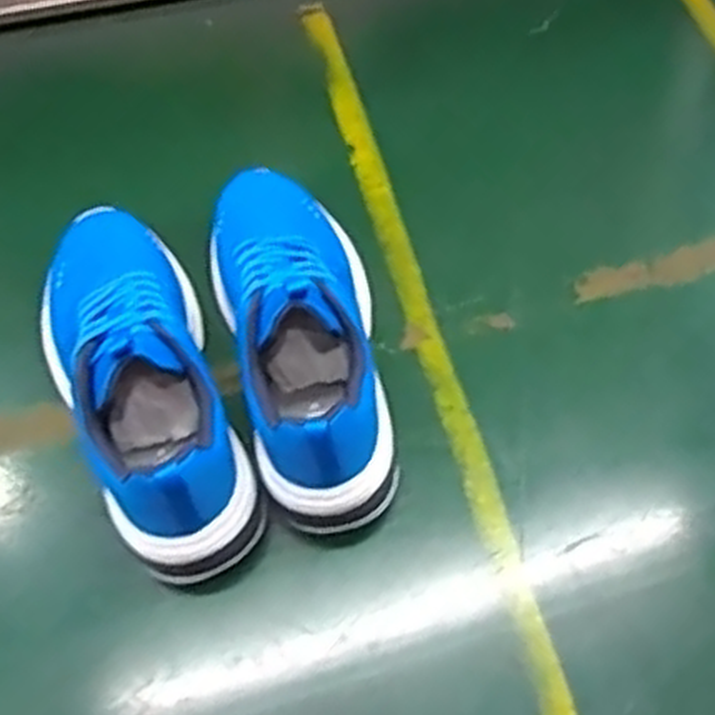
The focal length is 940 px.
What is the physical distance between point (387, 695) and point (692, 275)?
0.377 metres

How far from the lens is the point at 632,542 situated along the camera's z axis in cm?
60.7

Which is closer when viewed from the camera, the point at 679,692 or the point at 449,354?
the point at 679,692

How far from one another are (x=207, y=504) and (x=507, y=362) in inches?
9.19

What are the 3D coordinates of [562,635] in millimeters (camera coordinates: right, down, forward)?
(129, 175, 585)

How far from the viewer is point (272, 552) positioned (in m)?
0.609

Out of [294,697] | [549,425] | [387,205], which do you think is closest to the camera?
[294,697]

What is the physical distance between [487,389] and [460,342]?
0.135 ft

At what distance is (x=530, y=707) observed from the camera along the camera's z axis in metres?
0.556

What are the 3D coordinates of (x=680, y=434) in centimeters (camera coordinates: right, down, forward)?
(22.7, 5.4, 64.2)

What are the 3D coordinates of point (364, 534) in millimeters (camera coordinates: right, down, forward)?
(6, 114, 615)

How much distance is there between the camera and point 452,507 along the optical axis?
0.619 m

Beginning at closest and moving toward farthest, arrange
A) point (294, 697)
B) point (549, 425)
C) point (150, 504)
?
point (150, 504) → point (294, 697) → point (549, 425)

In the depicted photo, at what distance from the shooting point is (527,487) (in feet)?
2.049

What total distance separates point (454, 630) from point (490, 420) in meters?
0.144

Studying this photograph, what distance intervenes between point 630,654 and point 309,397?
0.260 m

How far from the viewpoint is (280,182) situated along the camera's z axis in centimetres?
68.7

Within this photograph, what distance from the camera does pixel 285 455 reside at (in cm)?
54.0

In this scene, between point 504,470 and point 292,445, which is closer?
point 292,445

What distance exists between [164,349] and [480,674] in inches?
10.54

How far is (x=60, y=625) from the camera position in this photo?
0.607 metres

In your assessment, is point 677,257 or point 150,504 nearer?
point 150,504

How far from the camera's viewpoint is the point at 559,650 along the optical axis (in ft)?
1.901
